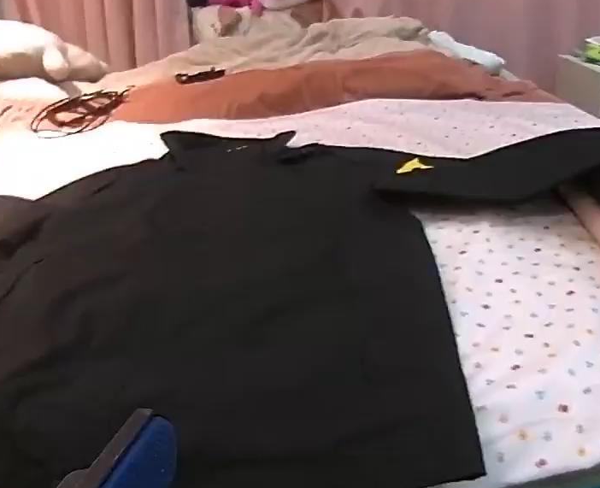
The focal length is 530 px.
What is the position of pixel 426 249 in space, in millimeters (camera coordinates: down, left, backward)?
(5, -123, -502)

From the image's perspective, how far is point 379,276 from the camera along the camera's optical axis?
46.5 centimetres

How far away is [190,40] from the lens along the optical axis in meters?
1.823

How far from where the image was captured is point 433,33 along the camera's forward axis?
1.430 m

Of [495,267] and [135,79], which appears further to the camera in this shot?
[135,79]

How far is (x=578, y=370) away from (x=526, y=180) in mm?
245

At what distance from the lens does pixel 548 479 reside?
0.300 meters

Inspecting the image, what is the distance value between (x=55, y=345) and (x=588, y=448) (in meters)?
0.434

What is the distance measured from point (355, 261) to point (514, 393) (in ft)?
0.677

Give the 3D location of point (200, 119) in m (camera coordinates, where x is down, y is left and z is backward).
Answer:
(-0.257, 0.212, -1.060)

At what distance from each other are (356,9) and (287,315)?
61.38 inches

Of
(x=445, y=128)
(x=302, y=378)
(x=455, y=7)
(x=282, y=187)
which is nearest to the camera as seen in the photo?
(x=302, y=378)

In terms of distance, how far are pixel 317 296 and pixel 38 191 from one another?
671 millimetres

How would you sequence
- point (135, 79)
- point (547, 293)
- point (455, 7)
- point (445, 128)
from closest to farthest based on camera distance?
point (547, 293) < point (445, 128) < point (135, 79) < point (455, 7)

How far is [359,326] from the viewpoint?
406mm

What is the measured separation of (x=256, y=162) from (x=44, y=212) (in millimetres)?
332

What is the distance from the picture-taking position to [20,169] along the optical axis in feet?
3.223

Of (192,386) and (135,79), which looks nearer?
(192,386)

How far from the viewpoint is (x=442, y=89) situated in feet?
3.438

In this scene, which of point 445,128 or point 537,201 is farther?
point 445,128

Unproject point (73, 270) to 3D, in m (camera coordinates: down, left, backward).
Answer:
(0.027, 0.257, -0.553)

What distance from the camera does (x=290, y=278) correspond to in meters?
0.480

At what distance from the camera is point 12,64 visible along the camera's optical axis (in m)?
1.225
